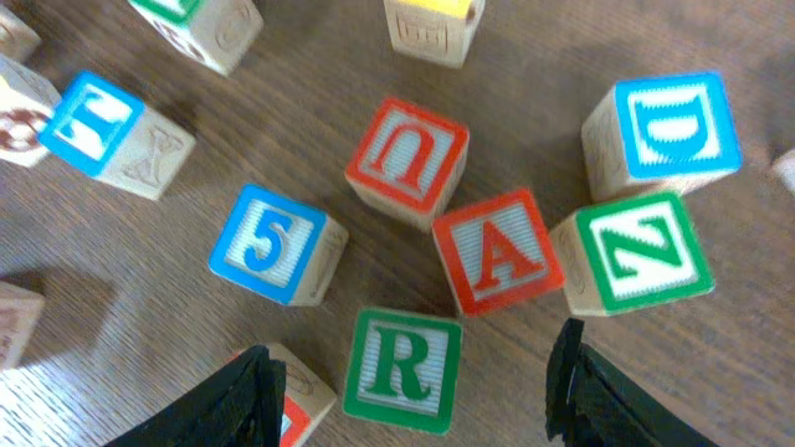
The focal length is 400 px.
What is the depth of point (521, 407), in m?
0.13
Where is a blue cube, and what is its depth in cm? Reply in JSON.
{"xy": [277, 252], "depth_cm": 12.2}
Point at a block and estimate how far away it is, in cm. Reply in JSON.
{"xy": [503, 271], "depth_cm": 11.3}
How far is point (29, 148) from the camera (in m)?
0.17
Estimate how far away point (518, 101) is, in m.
0.15
